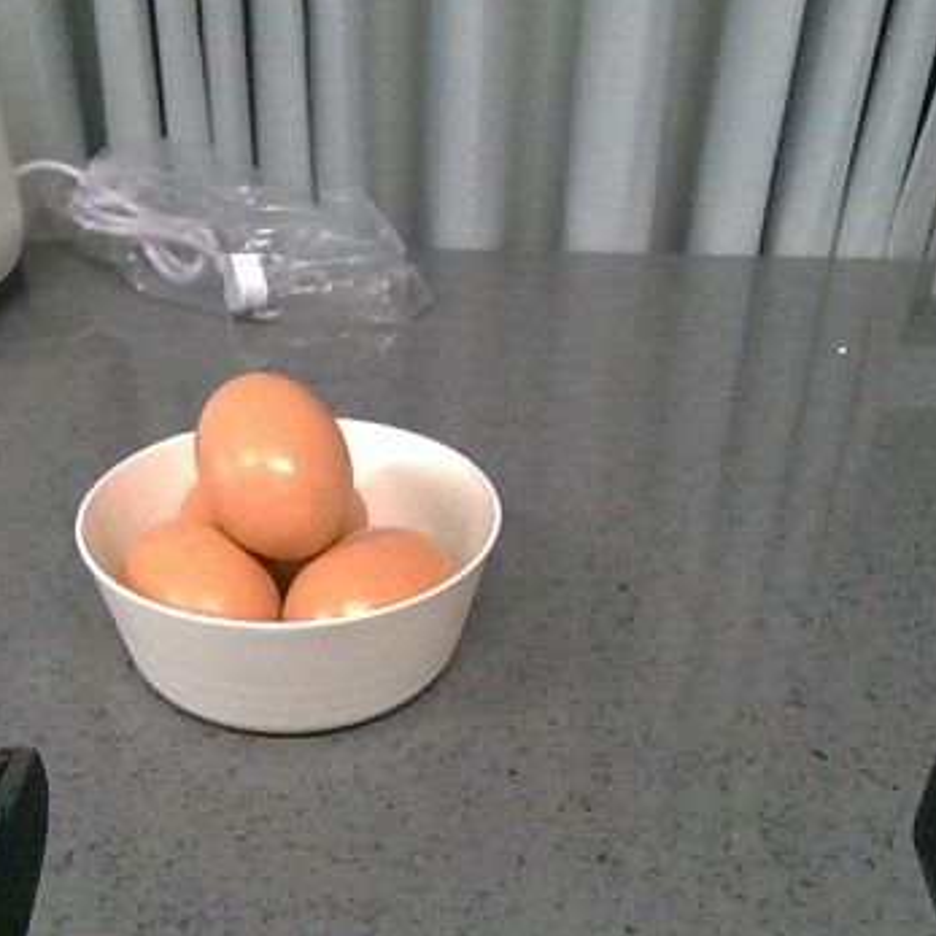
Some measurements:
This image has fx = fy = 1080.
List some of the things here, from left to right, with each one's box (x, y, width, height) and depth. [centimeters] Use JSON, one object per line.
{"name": "clear plastic bag", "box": [19, 143, 410, 183], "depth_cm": 65.1}
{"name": "white bowl", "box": [76, 421, 426, 313], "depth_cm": 27.1}
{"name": "brown egg", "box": [121, 518, 160, 102], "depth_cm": 28.8}
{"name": "brown egg", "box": [194, 372, 159, 189], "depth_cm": 29.0}
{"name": "brown egg", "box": [283, 526, 173, 94], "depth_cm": 28.5}

